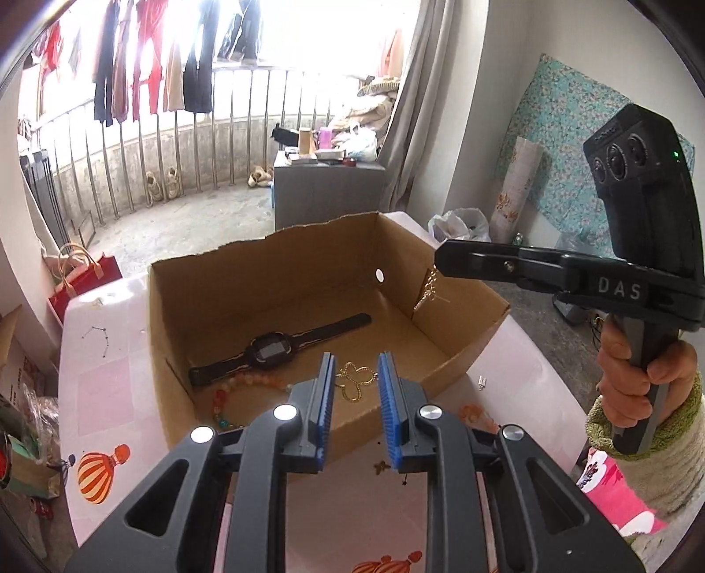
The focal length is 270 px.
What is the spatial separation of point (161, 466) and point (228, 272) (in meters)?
0.254

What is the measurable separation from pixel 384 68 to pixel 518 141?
117.1cm

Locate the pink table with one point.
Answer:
(106, 388)

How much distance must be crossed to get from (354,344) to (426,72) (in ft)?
5.150

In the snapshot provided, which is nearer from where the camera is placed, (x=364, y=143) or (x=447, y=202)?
(x=364, y=143)

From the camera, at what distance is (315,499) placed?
0.183m

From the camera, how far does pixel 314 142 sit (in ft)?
4.292

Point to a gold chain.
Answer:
(428, 289)

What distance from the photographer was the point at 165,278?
23.1 centimetres

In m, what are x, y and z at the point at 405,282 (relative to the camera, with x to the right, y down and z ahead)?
(0.069, -0.020, 0.347)

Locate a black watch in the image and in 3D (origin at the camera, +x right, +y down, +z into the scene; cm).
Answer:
[273,348], at (-8.4, 5.5, 27.7)

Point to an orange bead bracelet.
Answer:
(238, 392)

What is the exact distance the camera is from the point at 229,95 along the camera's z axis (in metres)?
1.451

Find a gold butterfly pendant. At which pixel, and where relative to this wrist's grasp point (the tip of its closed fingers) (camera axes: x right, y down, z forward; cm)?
(355,381), offset (0.3, 5.4, 14.7)

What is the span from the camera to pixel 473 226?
153.1 centimetres

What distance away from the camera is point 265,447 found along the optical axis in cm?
6.2

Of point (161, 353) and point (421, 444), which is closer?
point (421, 444)

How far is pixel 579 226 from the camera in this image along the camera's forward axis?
123.2 centimetres

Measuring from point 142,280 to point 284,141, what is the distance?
58.89 inches

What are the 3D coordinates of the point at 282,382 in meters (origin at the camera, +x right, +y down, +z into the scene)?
(-0.072, 0.087, 0.263)

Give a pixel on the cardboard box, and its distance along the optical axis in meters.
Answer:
[282, 273], 0.322 meters

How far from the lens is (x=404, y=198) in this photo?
5.459 feet

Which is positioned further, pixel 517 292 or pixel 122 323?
pixel 517 292
